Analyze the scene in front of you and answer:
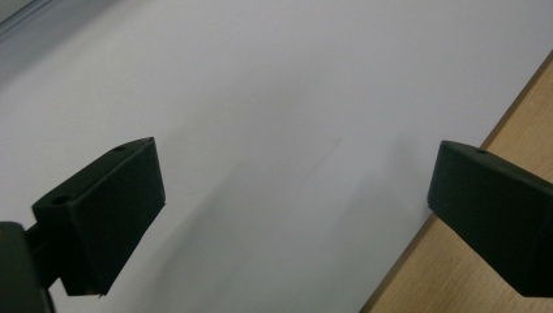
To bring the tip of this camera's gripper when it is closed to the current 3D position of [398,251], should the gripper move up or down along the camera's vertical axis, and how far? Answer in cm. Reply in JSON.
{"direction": "down", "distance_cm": 3.3}

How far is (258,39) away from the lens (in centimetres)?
15.3

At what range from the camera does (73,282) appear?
0.062 m

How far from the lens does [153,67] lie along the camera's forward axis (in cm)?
15.2

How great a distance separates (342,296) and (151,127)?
4.41 inches

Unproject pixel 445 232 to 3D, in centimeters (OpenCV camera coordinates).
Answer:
(6.4, 2.9, 10.7)

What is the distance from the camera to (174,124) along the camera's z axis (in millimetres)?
137

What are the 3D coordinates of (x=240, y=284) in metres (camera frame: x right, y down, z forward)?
(-0.013, 0.048, 0.105)

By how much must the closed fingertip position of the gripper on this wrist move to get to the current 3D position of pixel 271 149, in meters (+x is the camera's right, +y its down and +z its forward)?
(-0.012, -0.005, 0.015)

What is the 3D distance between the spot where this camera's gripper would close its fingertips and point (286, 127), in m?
0.025

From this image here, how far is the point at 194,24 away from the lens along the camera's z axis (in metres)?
0.162

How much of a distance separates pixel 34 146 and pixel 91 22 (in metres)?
0.083

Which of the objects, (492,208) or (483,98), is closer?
(492,208)

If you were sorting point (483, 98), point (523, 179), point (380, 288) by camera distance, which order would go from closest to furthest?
point (523, 179)
point (380, 288)
point (483, 98)

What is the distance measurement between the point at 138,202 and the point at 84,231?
2.0 centimetres

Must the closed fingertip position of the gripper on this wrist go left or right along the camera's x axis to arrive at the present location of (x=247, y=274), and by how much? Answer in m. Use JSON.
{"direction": "left", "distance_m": 0.021}

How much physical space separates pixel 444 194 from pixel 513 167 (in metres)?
0.020

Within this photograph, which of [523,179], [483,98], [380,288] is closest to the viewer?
[523,179]

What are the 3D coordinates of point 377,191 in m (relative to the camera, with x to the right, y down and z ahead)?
(0.041, 0.014, 0.114)

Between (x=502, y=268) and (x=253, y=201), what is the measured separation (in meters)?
0.082

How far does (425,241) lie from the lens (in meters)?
0.106

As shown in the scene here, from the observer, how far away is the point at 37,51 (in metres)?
0.166

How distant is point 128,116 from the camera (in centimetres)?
14.1

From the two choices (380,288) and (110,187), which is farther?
(380,288)

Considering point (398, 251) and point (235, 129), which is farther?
point (235, 129)

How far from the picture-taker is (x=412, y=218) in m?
0.109

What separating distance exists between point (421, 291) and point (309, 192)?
5.3 cm
